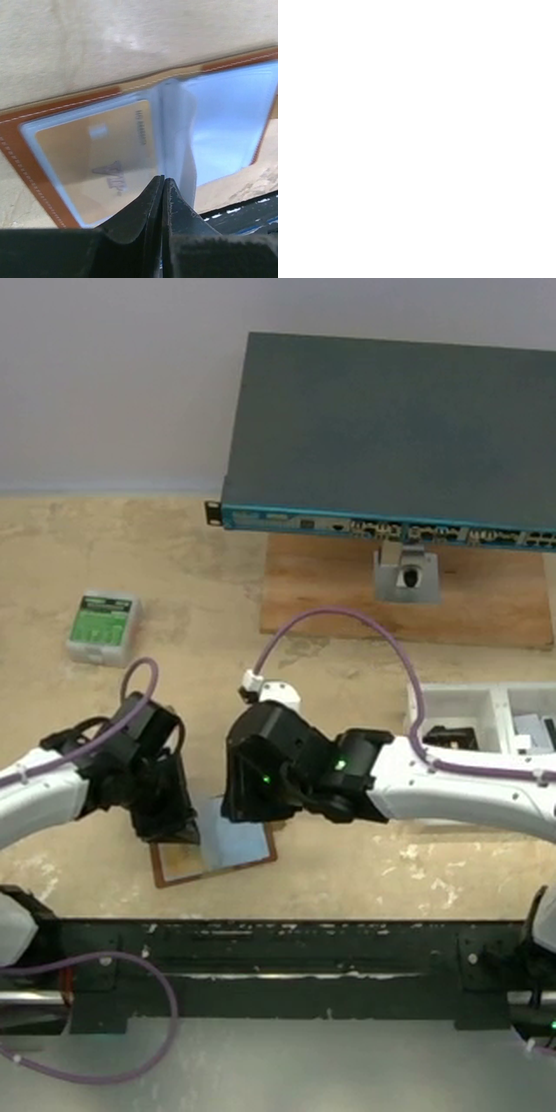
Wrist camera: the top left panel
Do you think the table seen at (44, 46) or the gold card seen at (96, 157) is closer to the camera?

The table is nearer the lens.

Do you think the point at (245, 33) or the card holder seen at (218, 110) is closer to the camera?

The point at (245, 33) is nearer the lens.

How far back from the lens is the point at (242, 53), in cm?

Roughly 13.2 cm.

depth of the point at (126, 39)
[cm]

Maybe 10.9 cm.

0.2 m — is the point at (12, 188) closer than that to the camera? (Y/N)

Y

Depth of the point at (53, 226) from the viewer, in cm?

Estimated at 17.6 cm.

